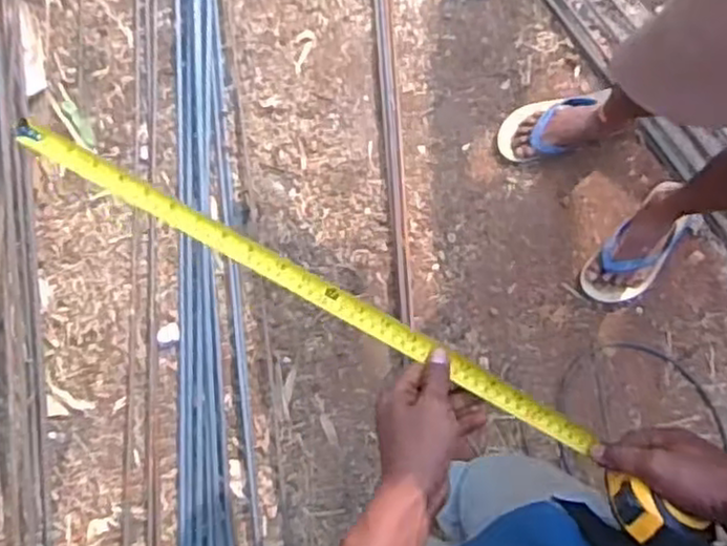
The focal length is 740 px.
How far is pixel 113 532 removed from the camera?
4.726ft

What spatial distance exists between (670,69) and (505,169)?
69.9 cm

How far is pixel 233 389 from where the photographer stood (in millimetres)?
1461

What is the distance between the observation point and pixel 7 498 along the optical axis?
4.647ft

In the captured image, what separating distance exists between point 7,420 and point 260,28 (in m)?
0.924

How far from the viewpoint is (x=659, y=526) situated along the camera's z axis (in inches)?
23.33

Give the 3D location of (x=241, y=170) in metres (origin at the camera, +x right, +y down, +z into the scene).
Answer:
(-0.251, -0.214, 1.517)

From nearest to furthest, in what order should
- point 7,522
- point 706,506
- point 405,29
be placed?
point 706,506 < point 7,522 < point 405,29

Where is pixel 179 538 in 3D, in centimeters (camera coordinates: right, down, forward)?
(-33.7, 47.7, 142.9)

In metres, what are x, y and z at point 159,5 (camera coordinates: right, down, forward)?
(-0.450, -0.591, 1.581)

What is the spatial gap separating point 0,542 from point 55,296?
44.4 cm

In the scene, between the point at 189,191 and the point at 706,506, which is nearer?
the point at 706,506

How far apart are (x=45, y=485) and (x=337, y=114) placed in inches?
35.61

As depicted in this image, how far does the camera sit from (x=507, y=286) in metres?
1.483

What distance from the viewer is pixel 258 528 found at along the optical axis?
4.681ft

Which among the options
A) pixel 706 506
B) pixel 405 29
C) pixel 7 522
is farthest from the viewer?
pixel 405 29

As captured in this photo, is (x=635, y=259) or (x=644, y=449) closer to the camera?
(x=644, y=449)

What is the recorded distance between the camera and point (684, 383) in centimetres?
144.9

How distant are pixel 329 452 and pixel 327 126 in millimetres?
648

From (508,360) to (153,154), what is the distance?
82.5cm

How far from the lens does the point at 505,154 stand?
4.970 ft

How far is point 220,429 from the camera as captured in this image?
1.446 m

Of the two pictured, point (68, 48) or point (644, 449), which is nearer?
point (644, 449)
